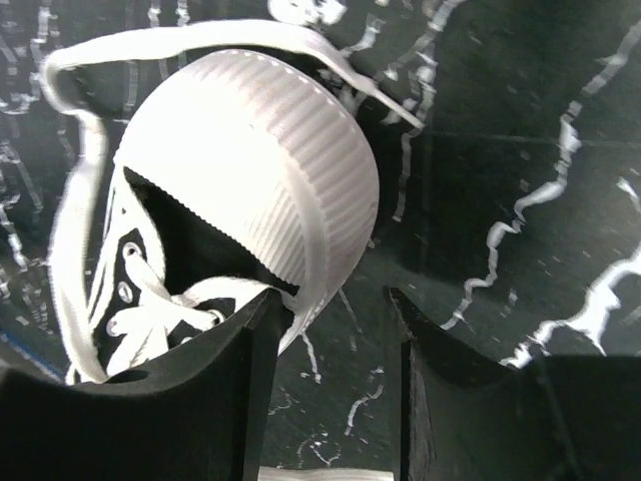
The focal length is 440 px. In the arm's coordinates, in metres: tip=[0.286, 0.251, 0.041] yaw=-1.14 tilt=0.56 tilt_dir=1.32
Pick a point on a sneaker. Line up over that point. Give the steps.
Sneaker: pixel (242, 209)
Where the gripper would land: (328, 296)
Error right in the picture ≈ -0.021 m
Error up in the picture ≈ 0.034 m
Picture right, in the arm's axes = (cos(yaw), sin(yaw)) = (cos(-1.14), sin(-1.14)) = (0.418, -0.909)
Picture up, in the arm's axes = (-sin(yaw), cos(yaw)) = (0.909, 0.418)
Move = error right × picture right + error up × picture up = -0.021 × (0.418, -0.909) + 0.034 × (0.909, 0.418) = (0.022, 0.033) m
Target = tip + move = (0.286, 0.251) + (0.022, 0.033) = (0.308, 0.284) m
Distance to move = √(0.022² + 0.033²) = 0.040 m
Lined up already (within 0.02 m)? 0.040 ≥ 0.02, so no
